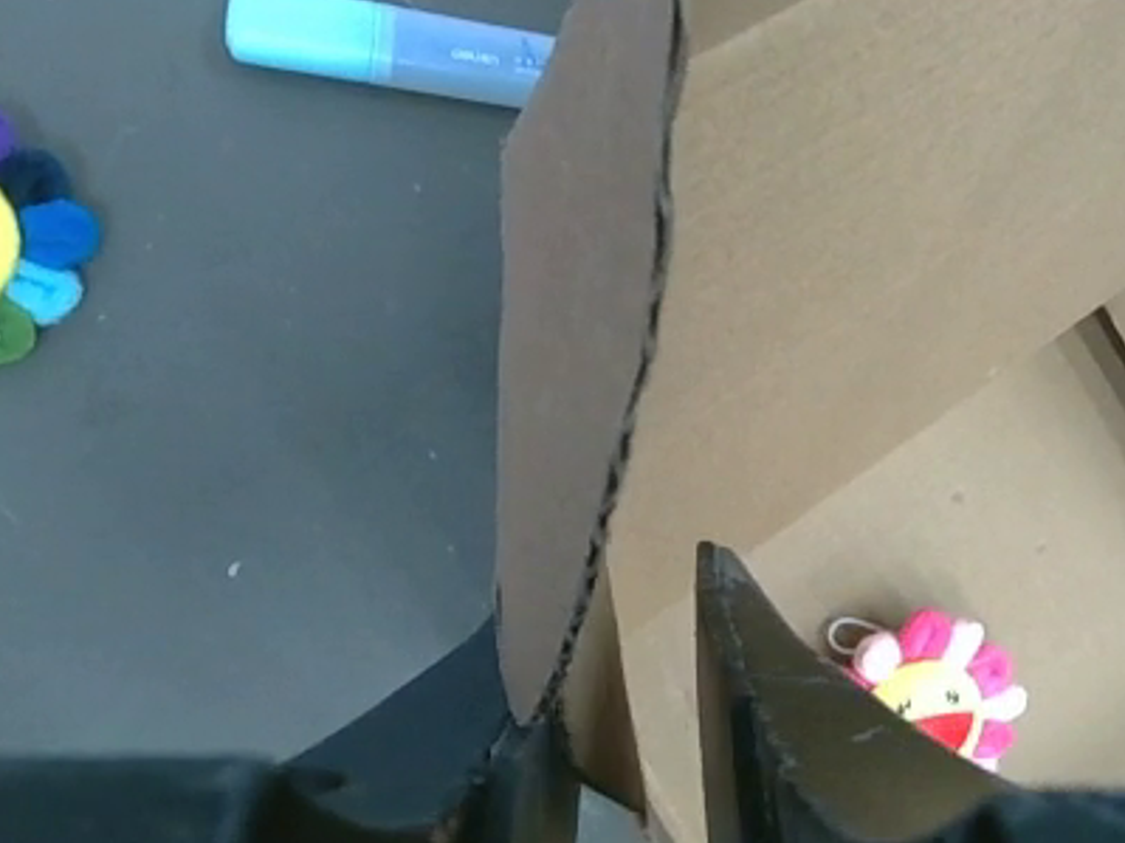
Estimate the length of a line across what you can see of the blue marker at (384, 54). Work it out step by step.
Physical span ≈ 2.2 cm
Endpoints: (379, 82), (393, 7)
Span in pixels = sqrt((393 - 379)^2 + (82 - 7)^2) = 76 px
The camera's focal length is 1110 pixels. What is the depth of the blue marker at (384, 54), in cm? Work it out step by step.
Depth = focal length * physical span / span in pixels = 1110 * 2.2 / 76 = 32.1 cm
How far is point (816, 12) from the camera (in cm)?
11.6
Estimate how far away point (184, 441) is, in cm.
30.4
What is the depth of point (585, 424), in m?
0.085
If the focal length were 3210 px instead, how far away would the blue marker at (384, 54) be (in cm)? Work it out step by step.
Depth = focal length * physical span / span in pixels = 3210 * 2.2 / 76 = 92.9 cm
